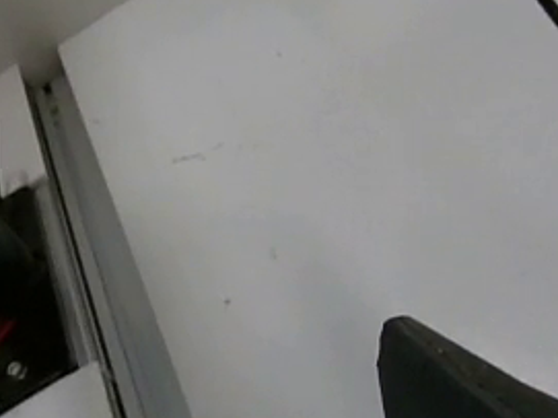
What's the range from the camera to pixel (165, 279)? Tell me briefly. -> Its depth is about 514 millimeters.
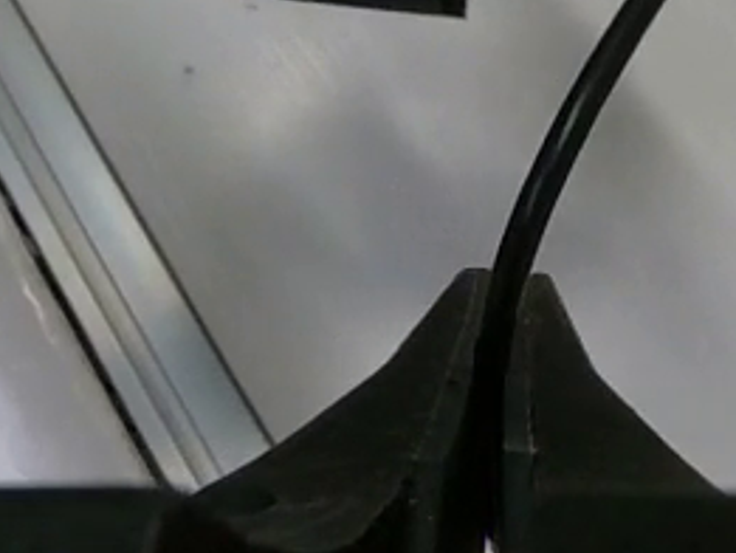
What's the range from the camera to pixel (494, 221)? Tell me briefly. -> Its depth is about 444 millimeters.
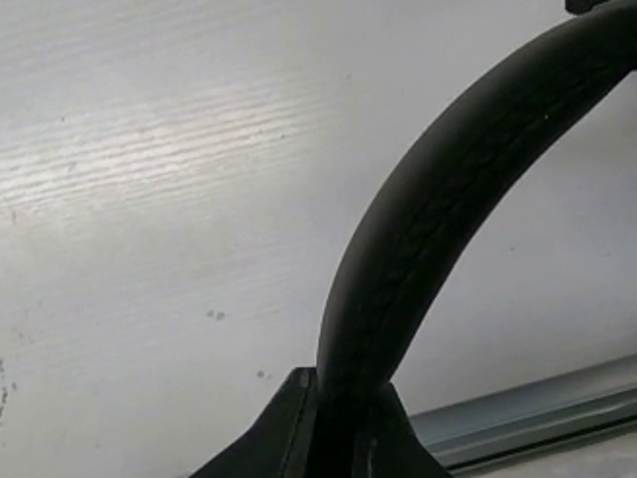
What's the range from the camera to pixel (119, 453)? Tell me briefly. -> Its depth is about 421 millimeters.
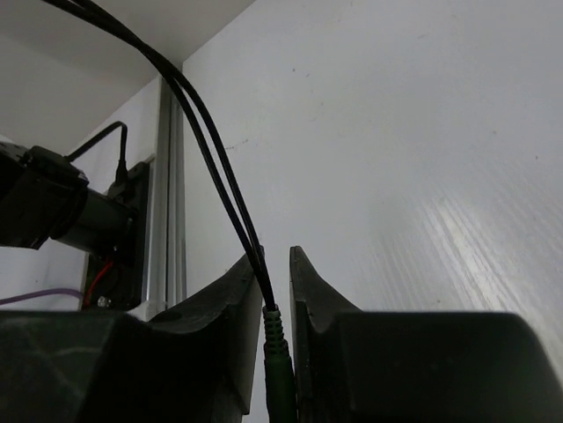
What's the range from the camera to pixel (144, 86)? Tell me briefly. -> Its depth is about 564 millimeters.
